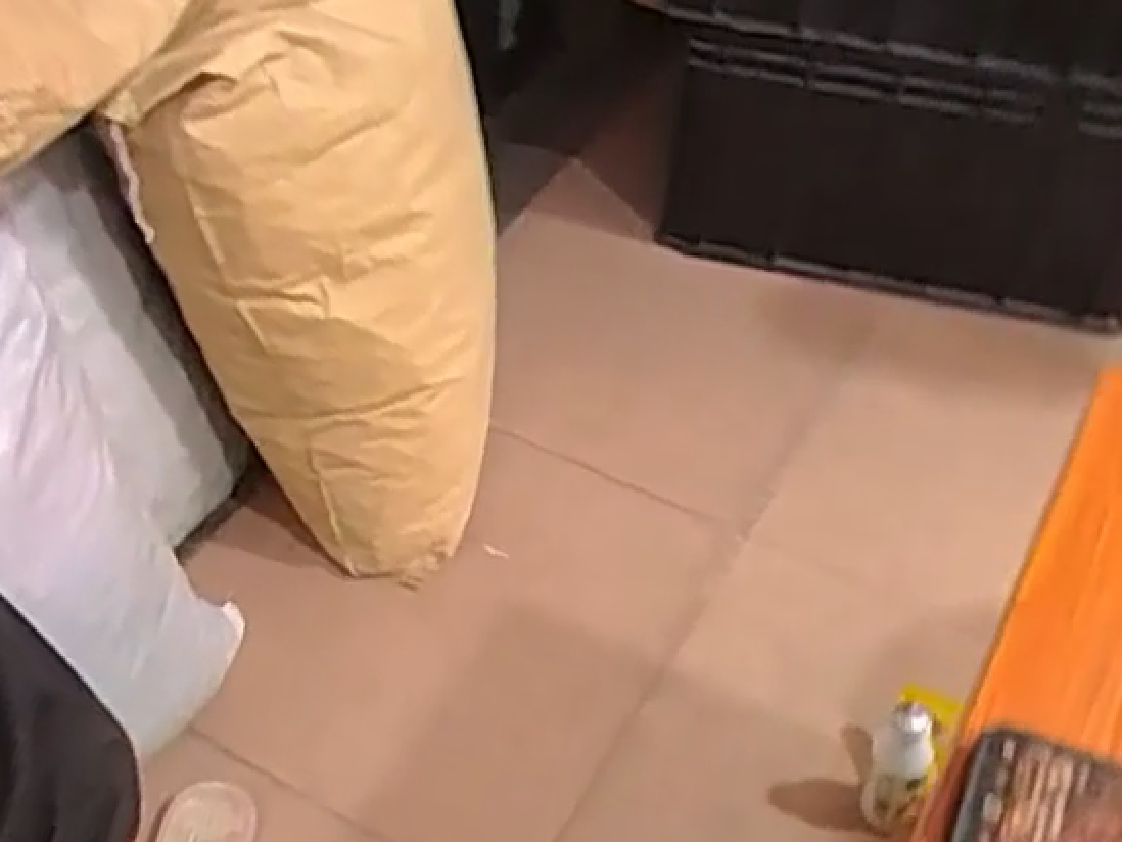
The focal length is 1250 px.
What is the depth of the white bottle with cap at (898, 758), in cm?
109.4
